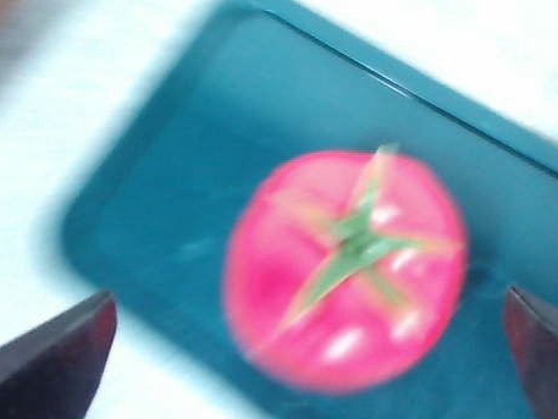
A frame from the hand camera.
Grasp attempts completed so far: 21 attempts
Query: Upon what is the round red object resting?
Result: On a teal tray.
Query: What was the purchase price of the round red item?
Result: The photo cannot show its price.
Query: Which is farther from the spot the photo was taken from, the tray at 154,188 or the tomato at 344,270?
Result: the tray
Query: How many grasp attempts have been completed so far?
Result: 21 attempts.
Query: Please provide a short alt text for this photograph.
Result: A red tomato with a green stem rests on a teal tray between the tips of a gripper.
